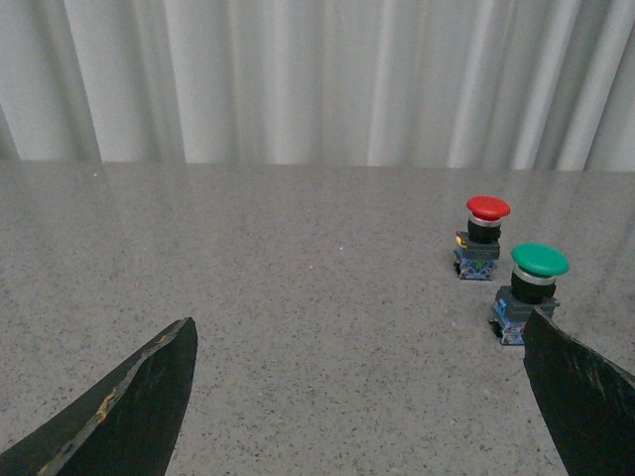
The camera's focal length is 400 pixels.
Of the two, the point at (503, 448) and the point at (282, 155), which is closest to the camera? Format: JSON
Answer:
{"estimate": "point at (503, 448)"}
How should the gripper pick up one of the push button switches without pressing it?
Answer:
Grip the body from the sides
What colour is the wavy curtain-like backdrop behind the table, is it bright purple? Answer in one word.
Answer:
White
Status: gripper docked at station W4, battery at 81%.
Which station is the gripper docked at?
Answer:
The gripper is docked at station W4.
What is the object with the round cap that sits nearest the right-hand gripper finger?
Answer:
A push button switch
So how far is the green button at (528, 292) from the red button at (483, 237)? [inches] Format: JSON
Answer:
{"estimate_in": 3.5}
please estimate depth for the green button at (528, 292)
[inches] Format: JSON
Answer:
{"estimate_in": 11.3}
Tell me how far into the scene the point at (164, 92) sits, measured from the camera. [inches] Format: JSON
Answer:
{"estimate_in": 25.6}
